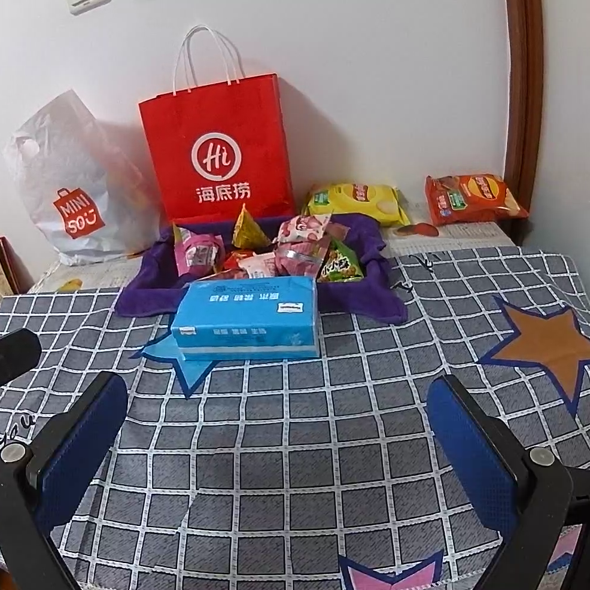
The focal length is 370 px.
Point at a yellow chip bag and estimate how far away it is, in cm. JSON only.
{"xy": [378, 203], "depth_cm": 63.2}
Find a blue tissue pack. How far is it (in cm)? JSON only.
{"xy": [248, 317], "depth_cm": 38.3}
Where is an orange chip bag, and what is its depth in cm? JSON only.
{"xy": [455, 198], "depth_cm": 61.7}
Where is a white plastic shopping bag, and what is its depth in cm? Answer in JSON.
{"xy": [85, 195], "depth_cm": 57.8}
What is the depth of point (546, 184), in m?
0.559
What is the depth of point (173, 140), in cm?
57.2
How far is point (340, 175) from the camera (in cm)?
70.1
